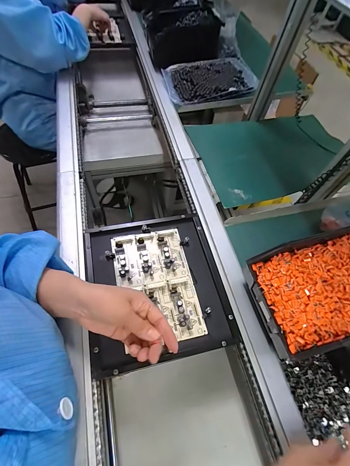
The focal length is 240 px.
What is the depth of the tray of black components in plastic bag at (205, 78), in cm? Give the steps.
Edges: (166, 88), (255, 75)
Actual span ~ 29.4 cm
Span in the image = sqrt((255 - 166)**2 + (88 - 75)**2) = 90 px
Depth = focal length * actual span / span in the image = 240 * 29.4 / 90 = 78.4 cm
